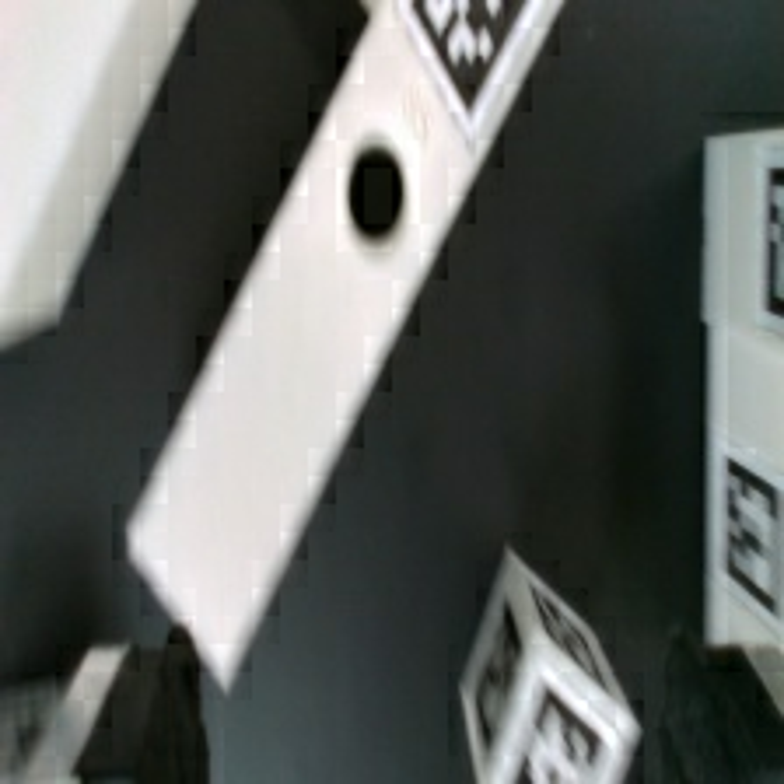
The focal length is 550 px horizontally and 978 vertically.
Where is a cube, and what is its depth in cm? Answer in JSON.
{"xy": [554, 673], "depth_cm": 15.0}
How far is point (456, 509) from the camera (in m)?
0.18
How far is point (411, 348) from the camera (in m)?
0.17
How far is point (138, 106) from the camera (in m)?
0.15
